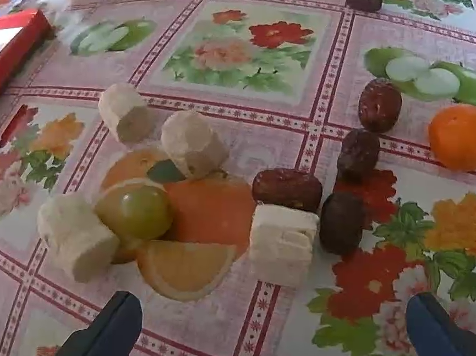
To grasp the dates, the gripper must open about 0.018 m.
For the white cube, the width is 0.022 m.
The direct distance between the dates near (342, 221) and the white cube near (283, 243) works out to 0.031 m.
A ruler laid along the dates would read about 0.026 m.
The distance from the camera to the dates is 0.132 m.
